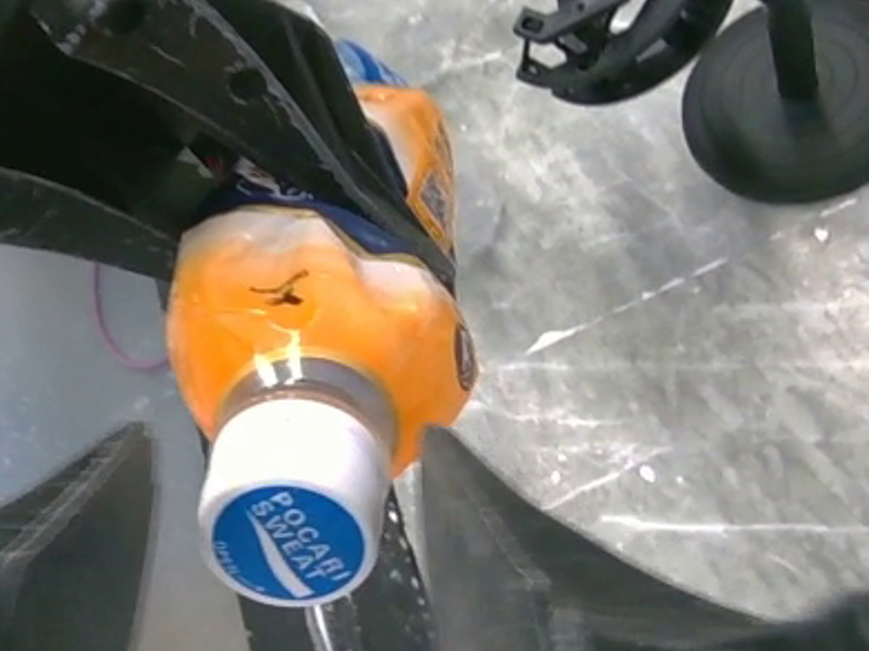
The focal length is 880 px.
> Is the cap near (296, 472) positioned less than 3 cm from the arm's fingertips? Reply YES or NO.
YES
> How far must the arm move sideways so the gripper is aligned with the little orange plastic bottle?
0.5 cm to the right
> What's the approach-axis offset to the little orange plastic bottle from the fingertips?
approx. 1.6 cm
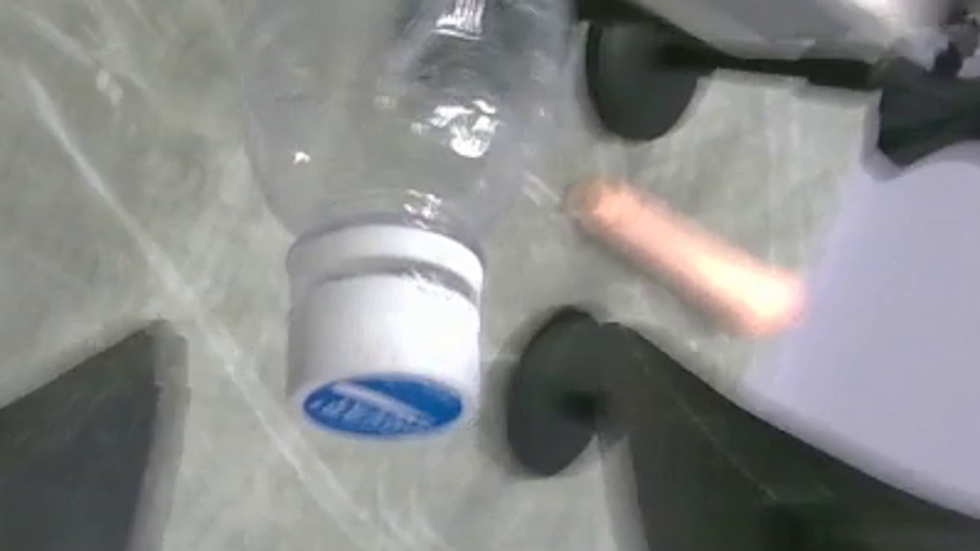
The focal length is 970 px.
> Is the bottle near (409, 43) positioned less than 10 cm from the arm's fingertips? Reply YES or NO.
YES
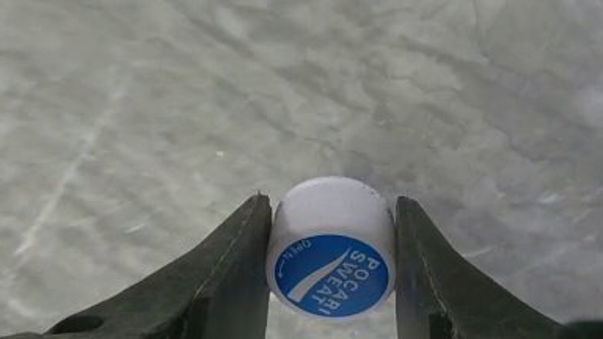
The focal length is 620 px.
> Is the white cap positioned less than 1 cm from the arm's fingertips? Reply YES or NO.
NO
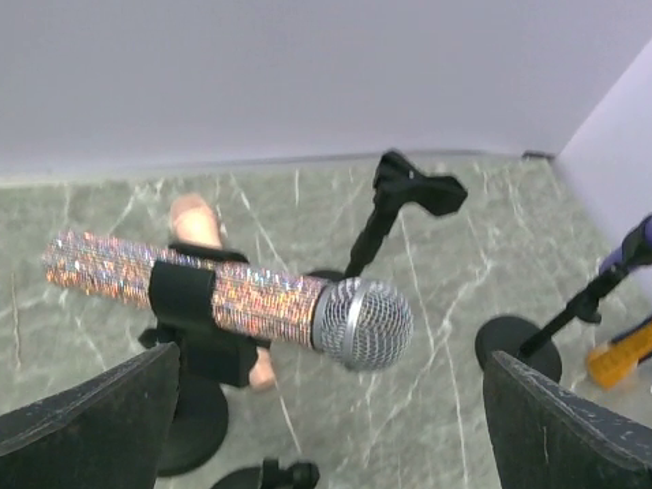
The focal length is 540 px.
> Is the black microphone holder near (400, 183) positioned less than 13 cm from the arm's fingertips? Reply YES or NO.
NO
